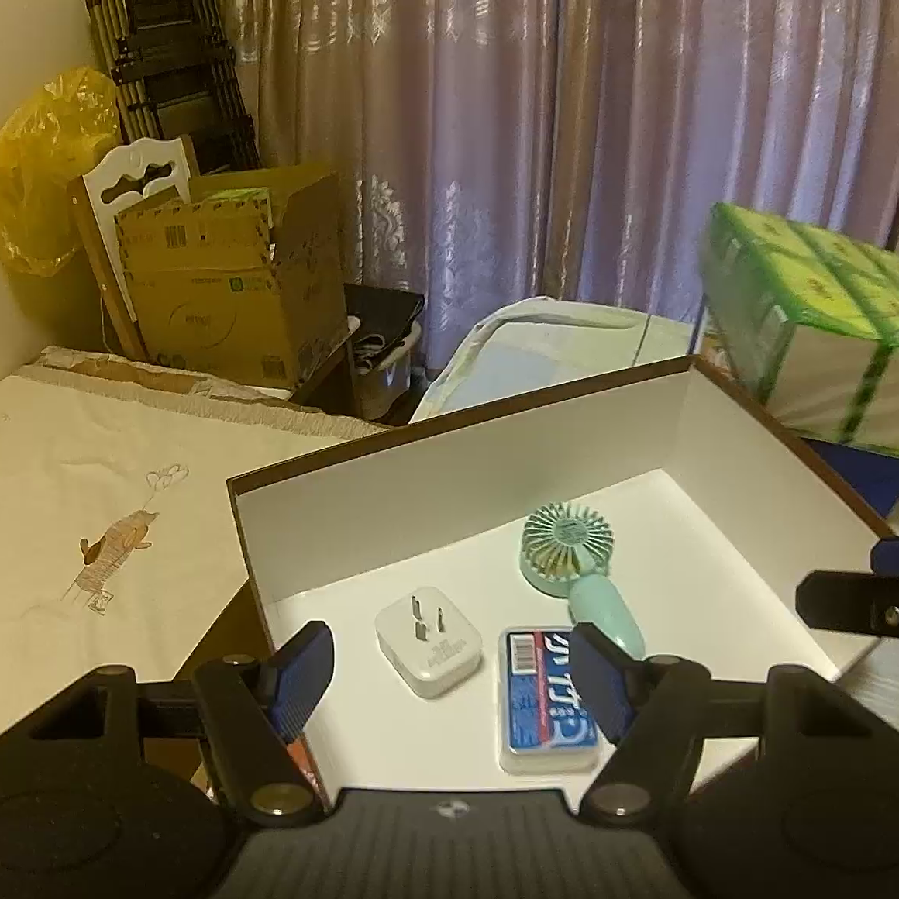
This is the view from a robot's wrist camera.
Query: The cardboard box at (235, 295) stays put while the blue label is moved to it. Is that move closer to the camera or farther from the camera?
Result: Farther
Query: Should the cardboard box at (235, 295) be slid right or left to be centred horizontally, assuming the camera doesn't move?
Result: Right
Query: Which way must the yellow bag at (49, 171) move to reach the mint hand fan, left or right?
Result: Right
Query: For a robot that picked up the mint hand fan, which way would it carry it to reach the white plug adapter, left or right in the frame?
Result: Left
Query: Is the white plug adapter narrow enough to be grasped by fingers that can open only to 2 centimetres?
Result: No
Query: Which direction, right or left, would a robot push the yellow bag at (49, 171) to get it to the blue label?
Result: Right
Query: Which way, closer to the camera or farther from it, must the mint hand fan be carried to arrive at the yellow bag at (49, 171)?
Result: Farther
